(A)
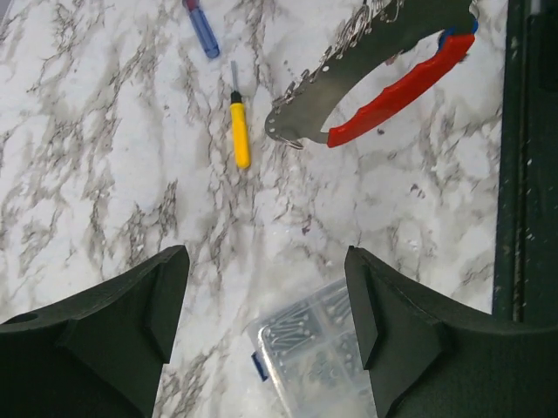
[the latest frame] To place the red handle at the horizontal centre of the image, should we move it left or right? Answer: left
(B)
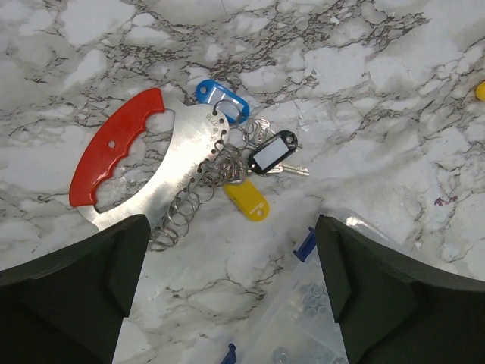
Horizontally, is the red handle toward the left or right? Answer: left
